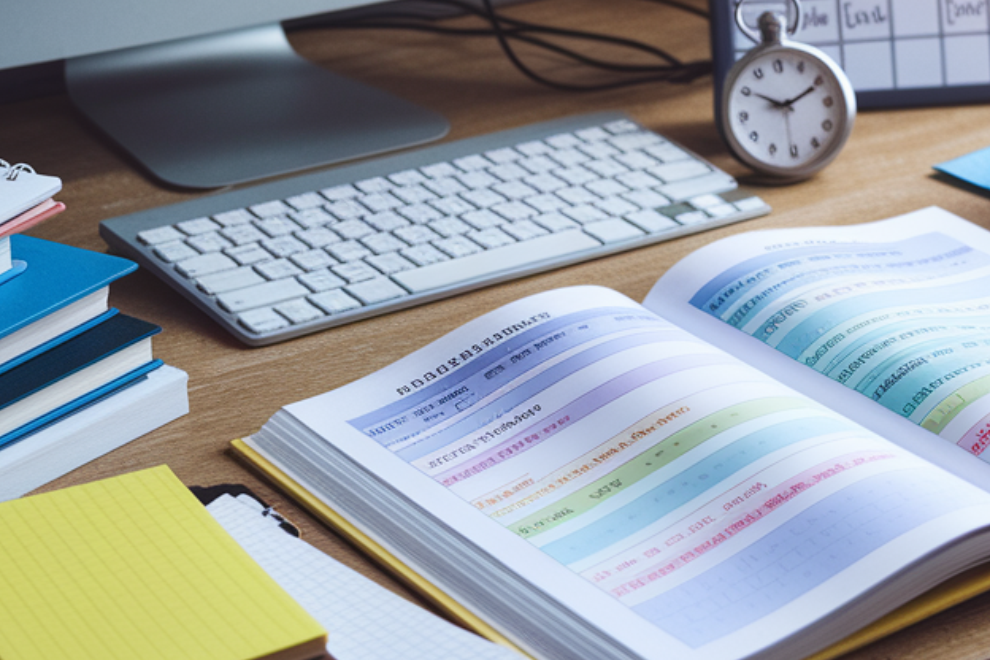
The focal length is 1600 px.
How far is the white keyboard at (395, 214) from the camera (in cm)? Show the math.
Edge pixels: (102, 234), (766, 205)
Real size ≈ 39.7 cm
Size in the image = √((766 - 102)² + (234 - 205)²) = 665 px
Depth = focal length · real size / size in the image = 1600 · 39.7 / 665 = 95.5 cm
